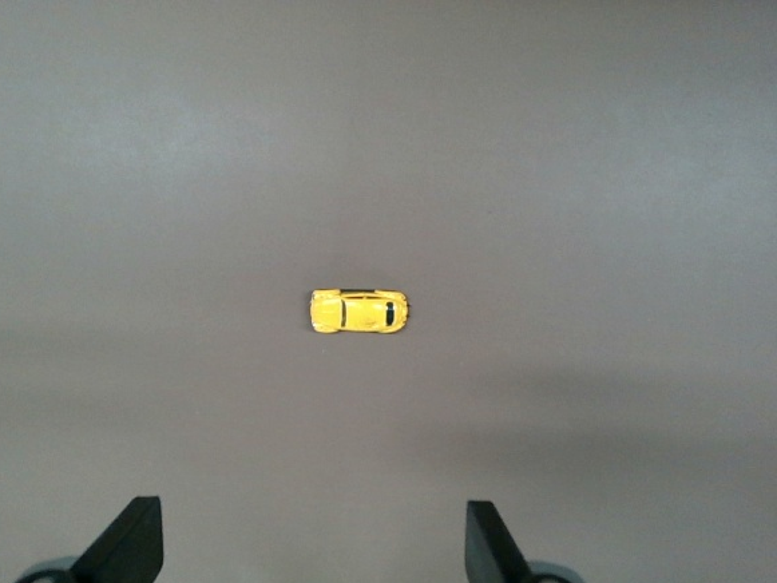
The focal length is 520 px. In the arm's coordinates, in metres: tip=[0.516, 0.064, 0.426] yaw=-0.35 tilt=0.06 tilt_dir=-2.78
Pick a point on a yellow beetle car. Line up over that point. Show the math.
Yellow beetle car: at (353, 310)
Spot straight below the gripper: (354, 322)
Offset right in the image ≈ -0.001 m
Offset up in the image ≈ 0.012 m
Image right, in the arm's axes = (cos(yaw), sin(yaw)) = (cos(-0.35), sin(-0.35)) = (0.939, -0.343)
Image up, in the arm's axes = (-sin(yaw), cos(yaw)) = (0.343, 0.939)
Move = offset right × image right + offset up × image up = -0.001 × (0.939, -0.343) + 0.012 × (0.343, 0.939) = (0.003, 0.012) m
New position = tip + move = (0.516, 0.064) + (0.003, 0.012) = (0.519, 0.076) m
Distance to move = √(0.003² + 0.012²) = 0.012 m
Lined up before the move (within 0.02 m)? 0.012 < 0.02, so yes
